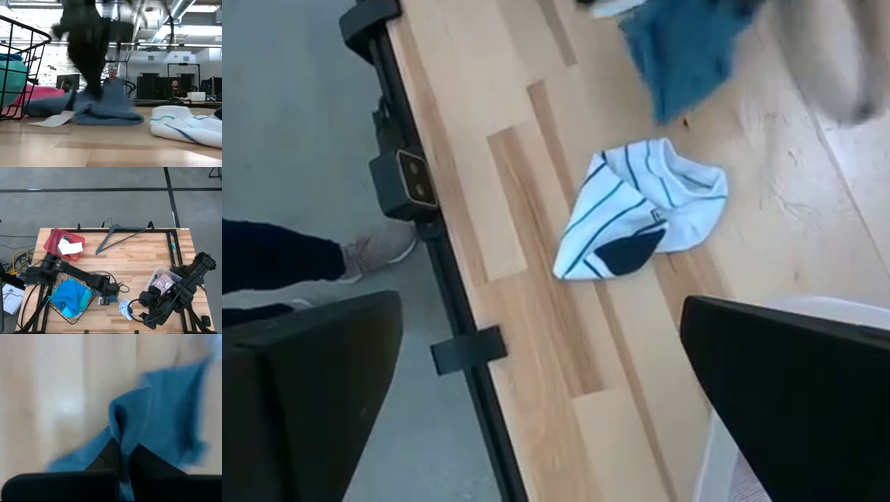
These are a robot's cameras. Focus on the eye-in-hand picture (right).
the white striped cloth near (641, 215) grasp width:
9.0cm
